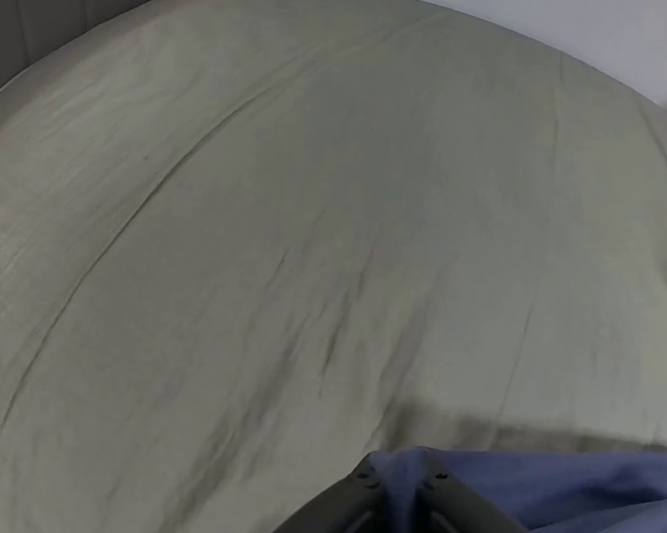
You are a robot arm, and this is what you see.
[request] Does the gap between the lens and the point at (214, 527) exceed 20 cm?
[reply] No.
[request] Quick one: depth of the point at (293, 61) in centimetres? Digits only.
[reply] 36.9
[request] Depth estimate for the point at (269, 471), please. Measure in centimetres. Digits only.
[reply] 13.9
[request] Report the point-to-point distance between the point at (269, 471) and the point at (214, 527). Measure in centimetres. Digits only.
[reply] 3.7
